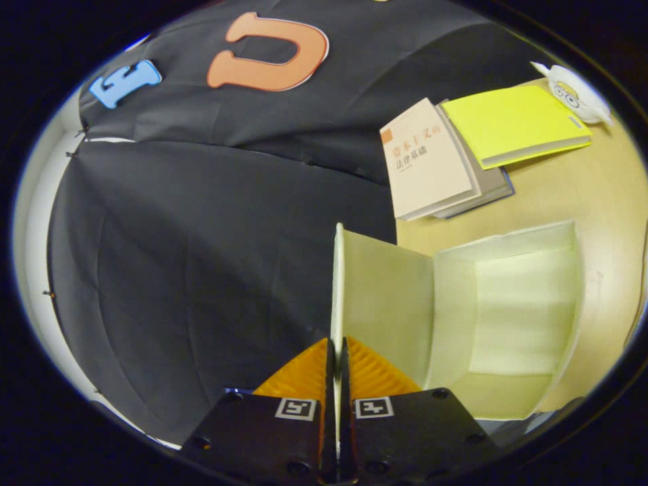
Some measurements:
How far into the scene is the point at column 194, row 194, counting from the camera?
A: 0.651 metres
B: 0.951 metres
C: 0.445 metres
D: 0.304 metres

A

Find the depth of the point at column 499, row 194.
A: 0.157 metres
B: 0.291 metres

B

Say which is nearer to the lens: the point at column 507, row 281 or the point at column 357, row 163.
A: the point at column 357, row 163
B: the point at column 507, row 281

B

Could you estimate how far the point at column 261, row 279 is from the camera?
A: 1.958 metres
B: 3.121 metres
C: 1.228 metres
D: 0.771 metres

D

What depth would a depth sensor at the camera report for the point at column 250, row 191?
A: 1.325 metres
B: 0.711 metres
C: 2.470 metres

B

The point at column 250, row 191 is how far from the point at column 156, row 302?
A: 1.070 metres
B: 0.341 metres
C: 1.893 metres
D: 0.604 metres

D

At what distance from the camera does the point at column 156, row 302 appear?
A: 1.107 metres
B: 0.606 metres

B

